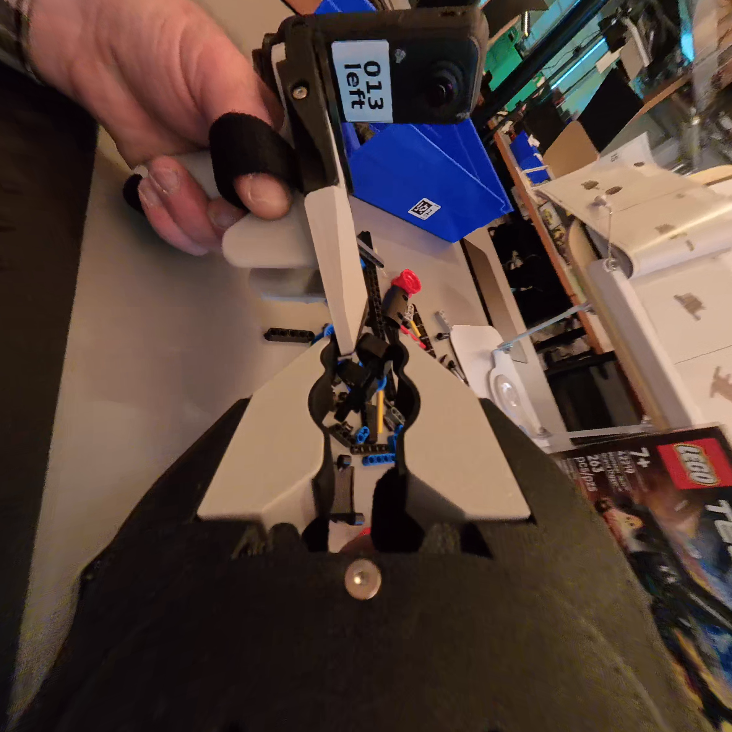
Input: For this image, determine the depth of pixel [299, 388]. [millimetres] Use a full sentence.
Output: The distance between the lens and pixel [299, 388] is 96 millimetres.
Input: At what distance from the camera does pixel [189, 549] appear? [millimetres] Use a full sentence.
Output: Pixel [189, 549] sits 57 millimetres from the camera.
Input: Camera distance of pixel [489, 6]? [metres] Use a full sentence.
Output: The depth of pixel [489, 6] is 2.263 metres.
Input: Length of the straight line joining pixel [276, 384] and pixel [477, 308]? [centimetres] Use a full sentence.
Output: Measured point to point, pixel [276, 384] and pixel [477, 308] are 47.7 centimetres apart.
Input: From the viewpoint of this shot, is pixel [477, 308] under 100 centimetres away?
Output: Yes.
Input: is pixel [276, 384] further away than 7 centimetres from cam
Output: Yes.
